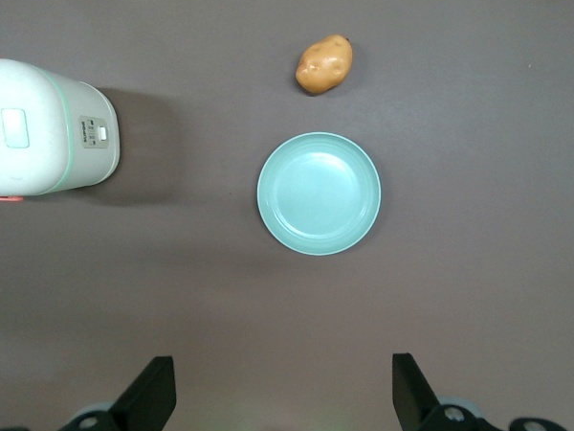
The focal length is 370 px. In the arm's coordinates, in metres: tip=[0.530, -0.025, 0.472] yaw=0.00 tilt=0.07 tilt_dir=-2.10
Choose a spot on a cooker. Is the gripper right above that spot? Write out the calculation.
Cooker: at (53, 127)
Spot straight below the gripper: (315, 203)
Offset right in the picture ~ -0.309 m
Offset up in the picture ~ 0.117 m
Picture right, in the arm's axes = (cos(yaw), sin(yaw)) = (cos(0.00), sin(0.00)) = (1.000, 0.000)
Picture up, in the arm's axes = (-sin(yaw), cos(yaw)) = (0.000, 1.000)
Move = offset right * picture right + offset up * picture up = -0.309 * (1.000, 0.000) + 0.117 * (0.000, 1.000) = (-0.309, 0.117) m
New position = tip + move = (0.530, -0.025) + (-0.309, 0.117) = (0.221, 0.092) m
Length of the move = sqrt((-0.309)**2 + 0.117**2) = 0.330 m
Lined up (within 0.02 m)? 0.330 >= 0.02, so no
